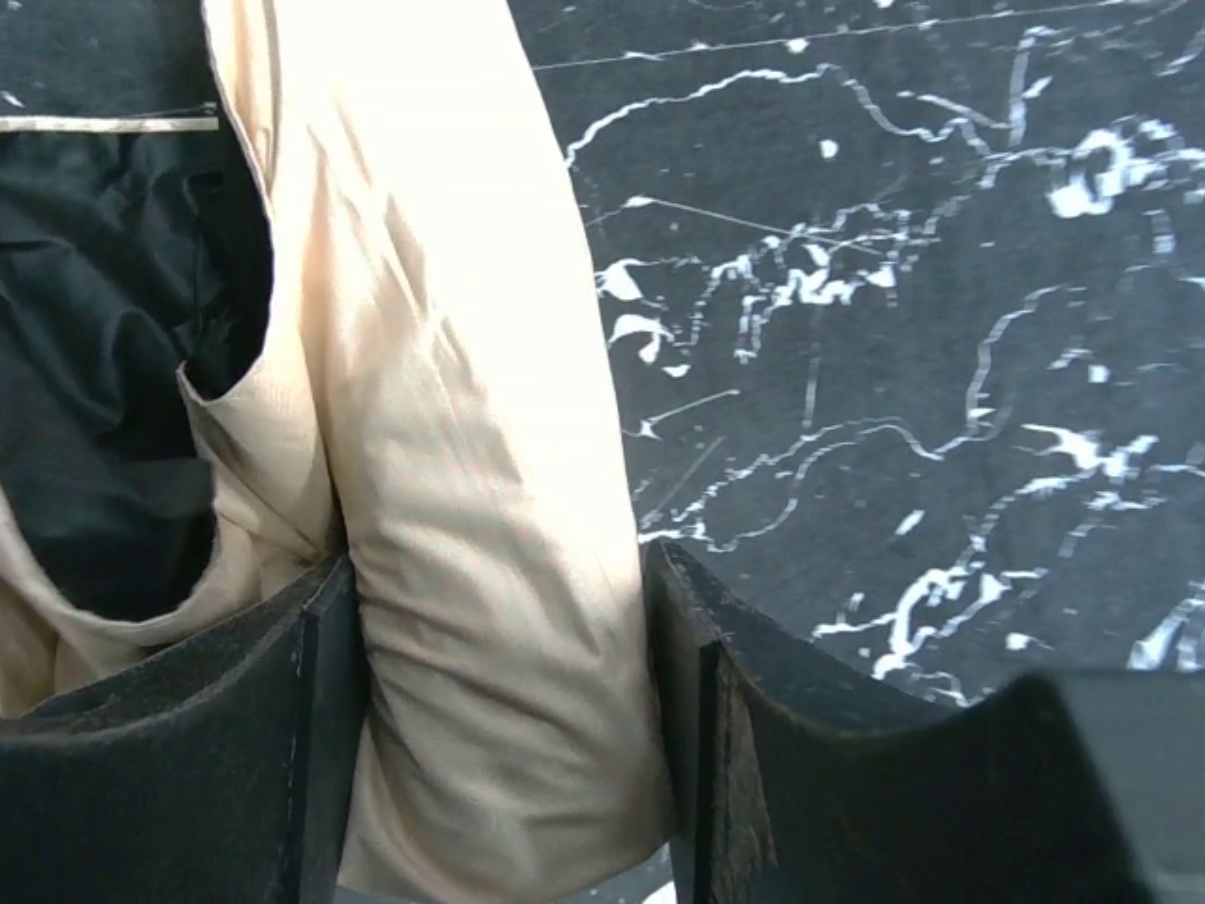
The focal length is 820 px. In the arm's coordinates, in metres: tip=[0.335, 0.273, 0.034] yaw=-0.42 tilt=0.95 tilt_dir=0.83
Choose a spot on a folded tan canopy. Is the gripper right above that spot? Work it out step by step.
Folded tan canopy: pixel (471, 434)
Spot straight below the gripper: (512, 556)
Error right in the image ≈ -0.017 m
Error up in the image ≈ 0.022 m
Image right, in the arm's axes = (cos(yaw), sin(yaw)) = (cos(-0.42), sin(-0.42)) = (0.913, -0.408)
Image up, in the arm's axes = (-sin(yaw), cos(yaw)) = (0.408, 0.913)
Move = error right × image right + error up × image up = -0.017 × (0.913, -0.408) + 0.022 × (0.408, 0.913) = (-0.007, 0.027) m
Goal = tip + move = (0.335, 0.273) + (-0.007, 0.027) = (0.328, 0.300) m
Distance to move = √((-0.007)² + 0.027²) = 0.028 m
Lined up (within 0.02 m)? 0.028 ≥ 0.02, so no
